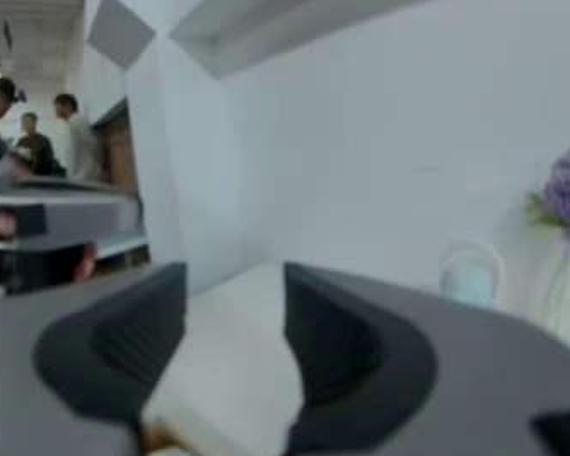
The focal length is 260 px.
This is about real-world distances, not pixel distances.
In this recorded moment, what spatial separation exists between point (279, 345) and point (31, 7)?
363.3 cm

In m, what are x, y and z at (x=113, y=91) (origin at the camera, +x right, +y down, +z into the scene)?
(-0.967, -0.728, 1.090)

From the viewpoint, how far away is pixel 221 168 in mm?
764

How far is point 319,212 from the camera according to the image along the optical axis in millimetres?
620

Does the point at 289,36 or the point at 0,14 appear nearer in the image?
the point at 289,36

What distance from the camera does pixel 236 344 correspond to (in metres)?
0.512

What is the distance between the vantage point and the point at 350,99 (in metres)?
0.462

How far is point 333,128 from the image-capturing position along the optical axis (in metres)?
0.512

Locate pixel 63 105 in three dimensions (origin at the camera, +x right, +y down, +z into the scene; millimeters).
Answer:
(-2085, -1034, 1656)

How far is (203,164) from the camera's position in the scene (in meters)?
0.717

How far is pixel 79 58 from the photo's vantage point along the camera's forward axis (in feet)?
6.158

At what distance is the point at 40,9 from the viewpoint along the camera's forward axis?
1.281 m

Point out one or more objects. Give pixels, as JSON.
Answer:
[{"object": "holder", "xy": [207, 444]}]

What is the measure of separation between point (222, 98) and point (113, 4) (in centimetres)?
44.0

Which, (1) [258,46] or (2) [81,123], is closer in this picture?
(1) [258,46]

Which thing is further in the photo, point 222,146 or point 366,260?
point 222,146

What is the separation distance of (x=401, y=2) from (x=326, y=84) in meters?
0.214

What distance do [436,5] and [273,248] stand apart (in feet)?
2.248
